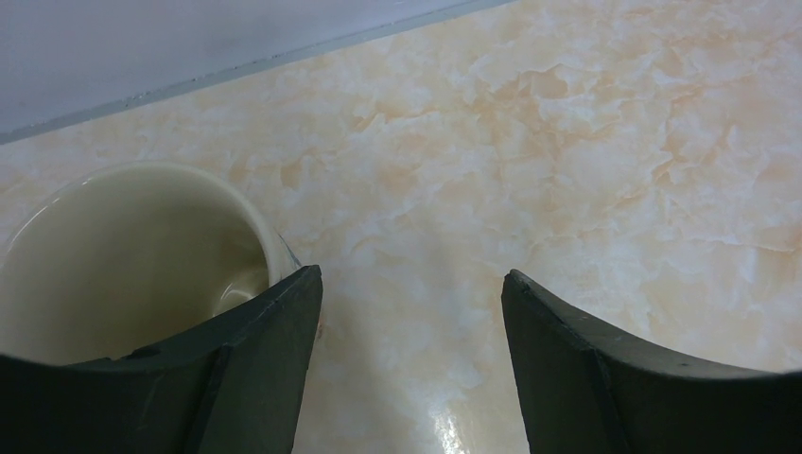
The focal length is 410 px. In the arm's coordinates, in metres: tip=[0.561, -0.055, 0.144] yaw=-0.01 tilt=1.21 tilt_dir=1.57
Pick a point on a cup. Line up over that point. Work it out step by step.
Cup: at (132, 256)
Going straight down, the gripper lands at: (410, 318)
Offset right in the image ≈ -0.115 m
Offset up in the image ≈ 0.012 m
Image right, in the arm's axes = (cos(yaw), sin(yaw)) = (cos(-0.01), sin(-0.01)) = (1.000, -0.010)
Image up, in the arm's axes = (-sin(yaw), cos(yaw)) = (0.010, 1.000)
Move = offset right × image right + offset up × image up = -0.115 × (1.000, -0.010) + 0.012 × (0.010, 1.000) = (-0.115, 0.013) m
Goal = tip + move = (0.561, -0.055) + (-0.115, 0.013) = (0.446, -0.042) m
Distance to move = √((-0.115)² + 0.013²) = 0.116 m
Lined up before the move (within 0.02 m)? 0.116 ≥ 0.02, so no
